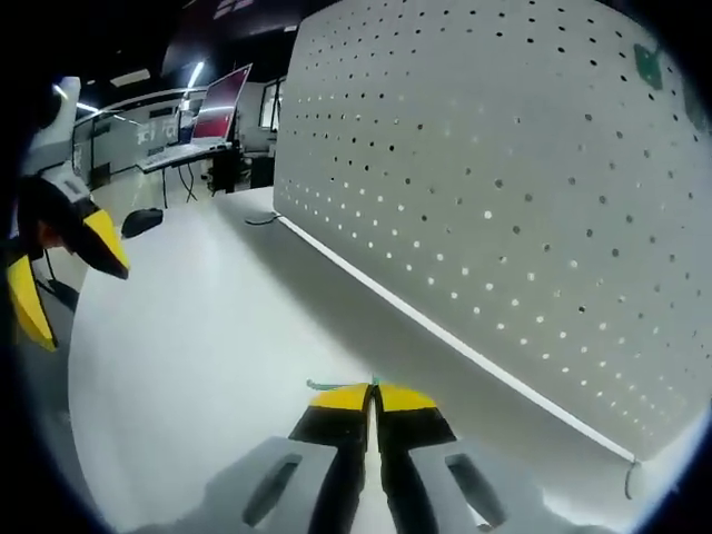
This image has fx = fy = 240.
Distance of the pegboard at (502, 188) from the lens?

Somewhere near 14.2 cm.

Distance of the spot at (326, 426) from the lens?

Somewhere near 6.5 cm.

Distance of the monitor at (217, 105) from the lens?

Somewhere near 47.9 cm.

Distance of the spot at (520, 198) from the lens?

Somewhere near 13.5 cm.

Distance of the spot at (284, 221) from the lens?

Somewhere near 38.1 cm.

